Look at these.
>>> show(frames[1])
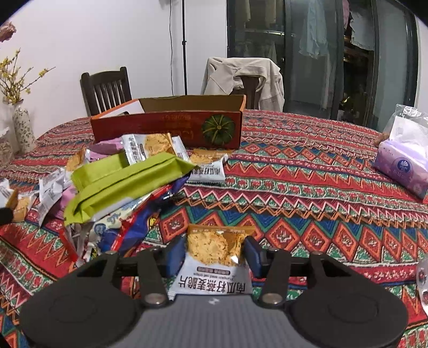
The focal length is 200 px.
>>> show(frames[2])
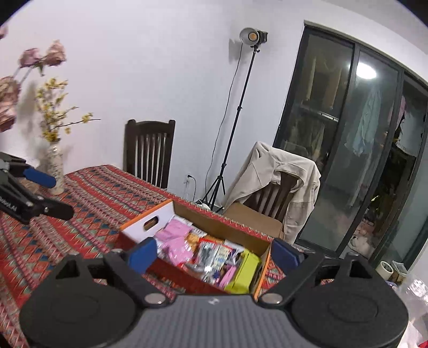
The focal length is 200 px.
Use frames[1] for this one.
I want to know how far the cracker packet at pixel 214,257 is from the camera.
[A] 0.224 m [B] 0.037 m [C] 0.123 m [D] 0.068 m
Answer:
[C]
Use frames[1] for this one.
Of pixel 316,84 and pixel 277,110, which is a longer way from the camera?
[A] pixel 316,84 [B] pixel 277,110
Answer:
[A]
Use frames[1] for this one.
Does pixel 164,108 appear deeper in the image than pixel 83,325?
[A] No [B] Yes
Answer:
[B]
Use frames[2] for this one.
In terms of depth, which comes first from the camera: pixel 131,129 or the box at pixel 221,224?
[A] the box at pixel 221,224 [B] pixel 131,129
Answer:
[A]
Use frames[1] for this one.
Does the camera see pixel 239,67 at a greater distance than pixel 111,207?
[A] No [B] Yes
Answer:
[B]
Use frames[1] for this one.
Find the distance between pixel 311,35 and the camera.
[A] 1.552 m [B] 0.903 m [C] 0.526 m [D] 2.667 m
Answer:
[A]
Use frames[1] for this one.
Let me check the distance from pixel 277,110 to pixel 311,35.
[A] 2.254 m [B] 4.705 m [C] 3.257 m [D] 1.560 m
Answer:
[D]
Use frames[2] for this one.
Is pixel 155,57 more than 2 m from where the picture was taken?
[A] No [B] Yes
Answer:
[A]
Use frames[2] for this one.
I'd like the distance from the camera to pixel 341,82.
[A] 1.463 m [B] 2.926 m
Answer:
[A]
